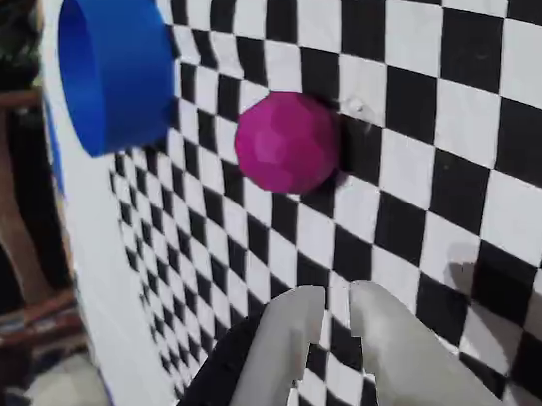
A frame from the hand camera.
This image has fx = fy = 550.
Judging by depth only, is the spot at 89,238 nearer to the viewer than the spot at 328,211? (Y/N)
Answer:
N
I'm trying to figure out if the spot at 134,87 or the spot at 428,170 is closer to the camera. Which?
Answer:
the spot at 428,170
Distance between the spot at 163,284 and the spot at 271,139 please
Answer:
roughly 23.8 centimeters
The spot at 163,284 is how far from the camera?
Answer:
roughly 37.5 centimeters
